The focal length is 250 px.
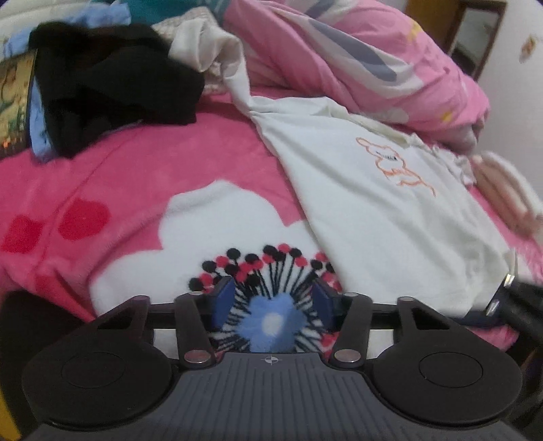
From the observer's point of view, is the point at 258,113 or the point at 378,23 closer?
the point at 258,113

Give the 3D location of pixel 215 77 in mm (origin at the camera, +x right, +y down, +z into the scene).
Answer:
(-89, -229, 339)

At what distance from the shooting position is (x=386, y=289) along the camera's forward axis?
0.204m

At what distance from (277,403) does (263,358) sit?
1.7 centimetres

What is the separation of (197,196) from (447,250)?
0.980ft

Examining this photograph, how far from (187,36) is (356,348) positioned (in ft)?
1.326

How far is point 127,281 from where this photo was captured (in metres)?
0.153

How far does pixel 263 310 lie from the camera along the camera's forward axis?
0.172 metres

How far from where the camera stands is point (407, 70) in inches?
19.86

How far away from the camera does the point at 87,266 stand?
141 millimetres

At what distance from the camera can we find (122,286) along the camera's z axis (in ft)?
0.493

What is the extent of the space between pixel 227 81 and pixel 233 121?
64 millimetres

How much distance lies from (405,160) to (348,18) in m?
0.369

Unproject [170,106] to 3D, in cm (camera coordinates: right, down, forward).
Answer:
(-13.8, -16.0, 29.7)

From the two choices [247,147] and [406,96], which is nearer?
[247,147]

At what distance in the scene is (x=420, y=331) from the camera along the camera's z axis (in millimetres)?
68

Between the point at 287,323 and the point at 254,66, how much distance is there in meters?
0.541

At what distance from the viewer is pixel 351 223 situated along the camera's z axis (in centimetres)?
24.8

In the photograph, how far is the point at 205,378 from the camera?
0.052m

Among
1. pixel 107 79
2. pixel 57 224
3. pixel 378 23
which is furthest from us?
pixel 378 23

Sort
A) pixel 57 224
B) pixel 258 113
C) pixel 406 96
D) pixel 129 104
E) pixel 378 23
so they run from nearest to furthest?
1. pixel 57 224
2. pixel 129 104
3. pixel 258 113
4. pixel 378 23
5. pixel 406 96

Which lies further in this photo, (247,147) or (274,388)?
(247,147)

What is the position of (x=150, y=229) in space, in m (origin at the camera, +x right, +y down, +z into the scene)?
(-0.093, 0.003, 0.178)
